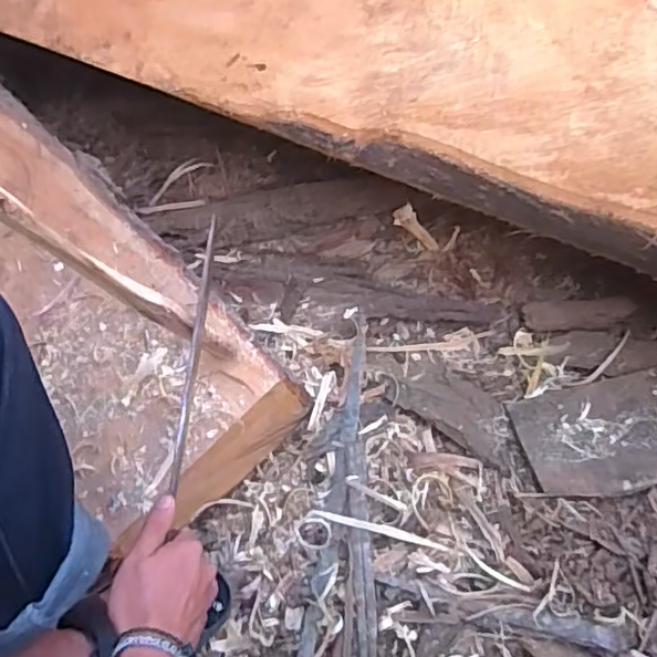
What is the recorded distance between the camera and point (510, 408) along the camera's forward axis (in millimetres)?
859

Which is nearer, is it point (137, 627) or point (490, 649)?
point (137, 627)

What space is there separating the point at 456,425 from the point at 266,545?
0.961 ft

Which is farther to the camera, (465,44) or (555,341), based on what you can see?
(555,341)

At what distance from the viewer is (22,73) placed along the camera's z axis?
4.284 ft

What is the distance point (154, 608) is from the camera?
1.569 feet

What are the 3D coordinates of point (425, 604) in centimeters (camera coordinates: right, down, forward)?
(11.7, 33.1, 77.1)

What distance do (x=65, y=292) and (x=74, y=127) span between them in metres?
0.624

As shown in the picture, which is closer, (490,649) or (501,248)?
(490,649)

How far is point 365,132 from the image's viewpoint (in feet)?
2.488

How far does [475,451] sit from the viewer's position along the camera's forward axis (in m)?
0.844

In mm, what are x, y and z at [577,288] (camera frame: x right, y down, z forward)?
(369, -58, 955)

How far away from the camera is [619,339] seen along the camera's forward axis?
0.907m

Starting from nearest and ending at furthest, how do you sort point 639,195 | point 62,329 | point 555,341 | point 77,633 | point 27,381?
1. point 27,381
2. point 77,633
3. point 639,195
4. point 62,329
5. point 555,341

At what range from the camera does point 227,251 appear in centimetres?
102.4

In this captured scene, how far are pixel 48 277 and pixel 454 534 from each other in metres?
0.593

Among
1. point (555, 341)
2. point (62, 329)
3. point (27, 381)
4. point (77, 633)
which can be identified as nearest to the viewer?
point (27, 381)

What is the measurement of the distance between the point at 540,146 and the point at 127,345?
1.689 ft

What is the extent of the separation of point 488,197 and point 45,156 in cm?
56.5

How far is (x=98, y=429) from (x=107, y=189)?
1.011ft

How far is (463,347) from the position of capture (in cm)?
91.7

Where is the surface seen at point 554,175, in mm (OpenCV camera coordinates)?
(250, -167, 713)

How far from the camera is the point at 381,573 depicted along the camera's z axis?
79.8 centimetres
